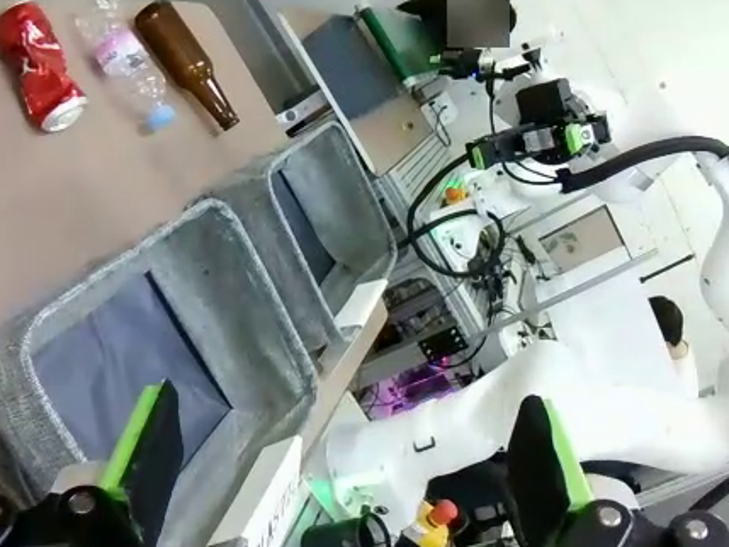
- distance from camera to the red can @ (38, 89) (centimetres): 49.8
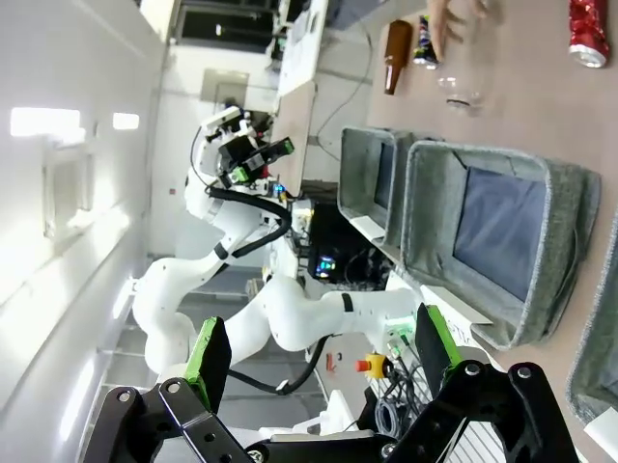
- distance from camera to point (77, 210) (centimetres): 290.0
